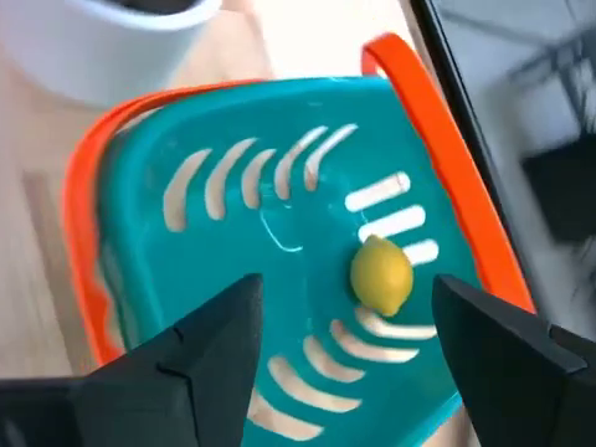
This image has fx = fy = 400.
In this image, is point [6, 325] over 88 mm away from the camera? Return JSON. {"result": true}
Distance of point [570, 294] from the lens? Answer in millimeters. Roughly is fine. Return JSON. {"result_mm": 2218}
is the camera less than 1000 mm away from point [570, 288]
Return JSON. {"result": false}
